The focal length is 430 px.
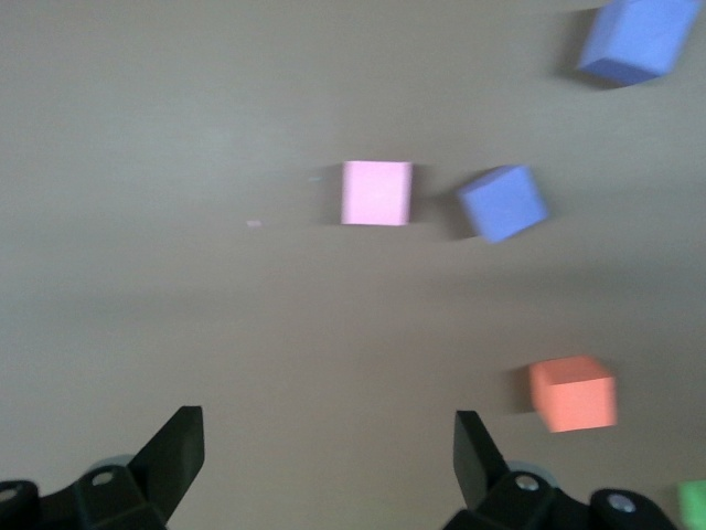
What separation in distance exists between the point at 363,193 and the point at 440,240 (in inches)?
4.73

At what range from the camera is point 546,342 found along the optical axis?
51.9cm

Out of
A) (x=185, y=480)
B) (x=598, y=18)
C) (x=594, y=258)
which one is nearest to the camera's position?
(x=185, y=480)

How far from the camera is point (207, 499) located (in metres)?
0.599

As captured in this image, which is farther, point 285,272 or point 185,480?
point 285,272

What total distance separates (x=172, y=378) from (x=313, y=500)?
0.256 meters

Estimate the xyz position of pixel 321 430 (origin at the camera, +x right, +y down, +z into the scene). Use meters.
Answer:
(-0.046, 0.211, 0.563)

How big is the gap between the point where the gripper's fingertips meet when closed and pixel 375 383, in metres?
0.389

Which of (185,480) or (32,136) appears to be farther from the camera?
(32,136)

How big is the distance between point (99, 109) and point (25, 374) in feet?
1.203

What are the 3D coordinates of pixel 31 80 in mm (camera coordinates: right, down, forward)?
(-368, -215, 480)

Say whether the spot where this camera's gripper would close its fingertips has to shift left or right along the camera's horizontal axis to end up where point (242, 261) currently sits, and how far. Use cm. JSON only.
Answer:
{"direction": "left", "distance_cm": 12.8}

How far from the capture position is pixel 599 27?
0.421 metres

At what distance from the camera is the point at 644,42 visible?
15.16 inches

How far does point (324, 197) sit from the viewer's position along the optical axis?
0.493 m

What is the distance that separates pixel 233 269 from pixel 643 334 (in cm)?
50.1

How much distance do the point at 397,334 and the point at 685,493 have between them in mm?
429

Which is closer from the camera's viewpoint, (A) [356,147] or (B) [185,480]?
(B) [185,480]

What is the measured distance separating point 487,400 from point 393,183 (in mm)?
304

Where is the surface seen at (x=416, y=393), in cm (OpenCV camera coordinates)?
(7.6, 15.7, 54.3)

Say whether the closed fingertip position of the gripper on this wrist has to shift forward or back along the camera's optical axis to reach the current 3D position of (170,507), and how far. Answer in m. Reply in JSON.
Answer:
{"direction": "back", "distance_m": 0.040}

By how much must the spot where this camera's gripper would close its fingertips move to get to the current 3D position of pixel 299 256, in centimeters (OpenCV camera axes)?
(-5.8, -7.8, 34.6)

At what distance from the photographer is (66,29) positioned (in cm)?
46.6

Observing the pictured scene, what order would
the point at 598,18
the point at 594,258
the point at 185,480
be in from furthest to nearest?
the point at 594,258 → the point at 598,18 → the point at 185,480

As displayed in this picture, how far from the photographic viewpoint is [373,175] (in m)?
0.426

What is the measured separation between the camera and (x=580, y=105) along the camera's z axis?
455mm

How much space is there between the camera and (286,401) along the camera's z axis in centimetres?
55.6
